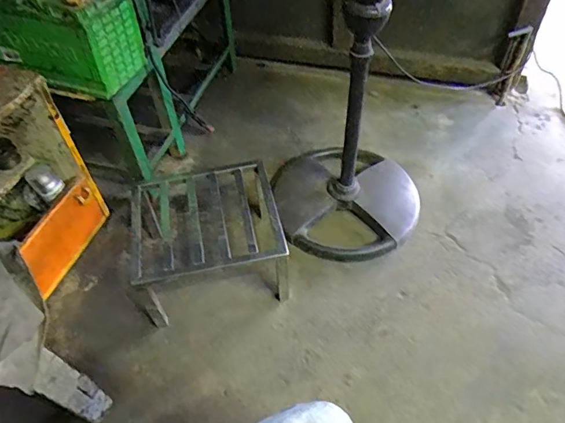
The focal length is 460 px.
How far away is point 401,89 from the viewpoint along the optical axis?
1684 millimetres

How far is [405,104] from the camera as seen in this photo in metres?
1.638

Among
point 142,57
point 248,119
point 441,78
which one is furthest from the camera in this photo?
point 441,78

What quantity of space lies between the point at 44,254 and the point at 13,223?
230 mm

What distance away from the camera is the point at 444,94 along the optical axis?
164.1cm

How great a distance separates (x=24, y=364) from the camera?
2.247ft

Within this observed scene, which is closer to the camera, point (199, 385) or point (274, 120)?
point (199, 385)

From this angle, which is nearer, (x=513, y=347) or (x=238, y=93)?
(x=513, y=347)

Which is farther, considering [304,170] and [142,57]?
[304,170]

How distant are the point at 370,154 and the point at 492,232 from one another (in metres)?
0.406

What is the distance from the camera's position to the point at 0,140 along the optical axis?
1.099 metres

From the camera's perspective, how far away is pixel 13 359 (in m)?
0.665

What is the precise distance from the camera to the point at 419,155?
1.422 metres

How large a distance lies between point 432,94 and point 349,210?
671mm

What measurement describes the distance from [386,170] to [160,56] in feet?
2.314

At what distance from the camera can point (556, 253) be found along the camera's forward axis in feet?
3.965

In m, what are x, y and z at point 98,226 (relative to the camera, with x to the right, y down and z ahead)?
(-0.522, 0.044, 1.297)

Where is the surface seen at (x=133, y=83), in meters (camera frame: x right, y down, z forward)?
(-0.356, -0.306, 1.091)

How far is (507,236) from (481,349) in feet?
1.191

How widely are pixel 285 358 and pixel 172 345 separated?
0.264 meters

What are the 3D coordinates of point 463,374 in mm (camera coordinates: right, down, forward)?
(402, 364, 1015)

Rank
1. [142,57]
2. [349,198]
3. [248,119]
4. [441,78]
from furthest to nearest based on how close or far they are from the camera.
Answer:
[441,78] > [248,119] > [349,198] > [142,57]

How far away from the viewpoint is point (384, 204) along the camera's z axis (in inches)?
49.57
